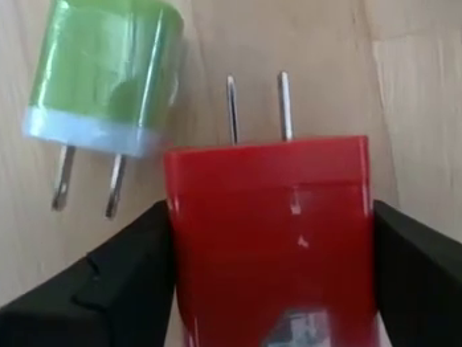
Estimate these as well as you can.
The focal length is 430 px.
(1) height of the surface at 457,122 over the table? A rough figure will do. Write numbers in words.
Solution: zero inches
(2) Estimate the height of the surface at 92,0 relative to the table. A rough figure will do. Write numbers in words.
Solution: one inch
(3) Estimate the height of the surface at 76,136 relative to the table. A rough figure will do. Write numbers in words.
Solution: one inch
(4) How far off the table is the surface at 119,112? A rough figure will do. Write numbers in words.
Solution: one inch
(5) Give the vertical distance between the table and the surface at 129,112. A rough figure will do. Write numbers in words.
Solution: one inch
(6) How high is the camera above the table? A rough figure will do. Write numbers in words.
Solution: five inches
